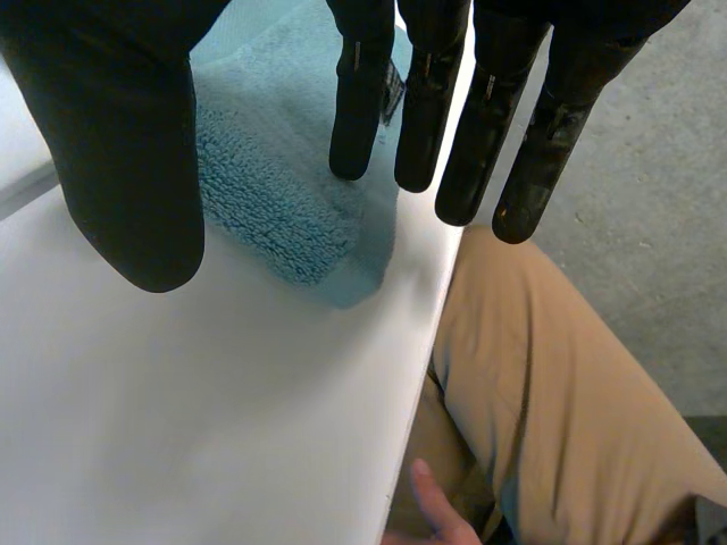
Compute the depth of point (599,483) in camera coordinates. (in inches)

12.9 inches

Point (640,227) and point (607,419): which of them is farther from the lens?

point (640,227)

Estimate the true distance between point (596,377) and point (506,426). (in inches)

3.2 inches

